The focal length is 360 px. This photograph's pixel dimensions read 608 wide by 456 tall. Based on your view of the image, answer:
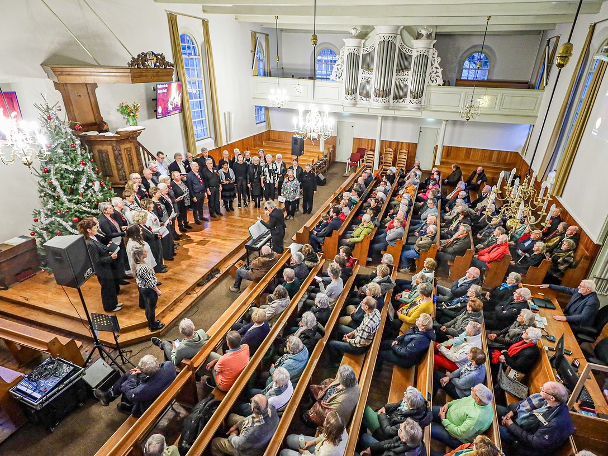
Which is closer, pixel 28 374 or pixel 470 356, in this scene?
pixel 470 356

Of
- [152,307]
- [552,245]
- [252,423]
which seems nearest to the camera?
[252,423]

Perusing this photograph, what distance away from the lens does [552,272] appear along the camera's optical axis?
553 cm

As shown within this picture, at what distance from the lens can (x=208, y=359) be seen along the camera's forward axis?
144 inches

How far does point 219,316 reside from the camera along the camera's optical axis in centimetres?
507

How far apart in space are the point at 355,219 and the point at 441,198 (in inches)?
111

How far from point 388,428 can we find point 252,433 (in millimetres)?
1041

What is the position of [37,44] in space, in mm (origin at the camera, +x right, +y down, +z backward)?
(-4160, -2863, -6074)

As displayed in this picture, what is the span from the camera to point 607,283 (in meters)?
4.64

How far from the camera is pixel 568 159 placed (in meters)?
6.66

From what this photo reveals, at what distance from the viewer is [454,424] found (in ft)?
9.28

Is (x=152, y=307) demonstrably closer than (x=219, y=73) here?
Yes

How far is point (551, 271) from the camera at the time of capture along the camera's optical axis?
5.54m

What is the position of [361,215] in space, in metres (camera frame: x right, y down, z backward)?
(1.22, -0.23, -7.31)

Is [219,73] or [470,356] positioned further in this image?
[219,73]

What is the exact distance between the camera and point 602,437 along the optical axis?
2.88 m

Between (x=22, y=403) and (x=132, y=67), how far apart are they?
5.43m

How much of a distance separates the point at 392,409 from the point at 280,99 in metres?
7.43

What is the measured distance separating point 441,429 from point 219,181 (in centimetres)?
645

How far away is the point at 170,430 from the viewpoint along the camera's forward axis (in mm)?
3452

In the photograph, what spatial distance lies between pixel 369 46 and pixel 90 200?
8.94 metres

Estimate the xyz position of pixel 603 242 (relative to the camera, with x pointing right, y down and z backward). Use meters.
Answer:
(4.46, 0.22, -5.00)

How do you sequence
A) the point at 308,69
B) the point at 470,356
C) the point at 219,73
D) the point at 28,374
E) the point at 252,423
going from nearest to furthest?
the point at 252,423 → the point at 470,356 → the point at 28,374 → the point at 219,73 → the point at 308,69
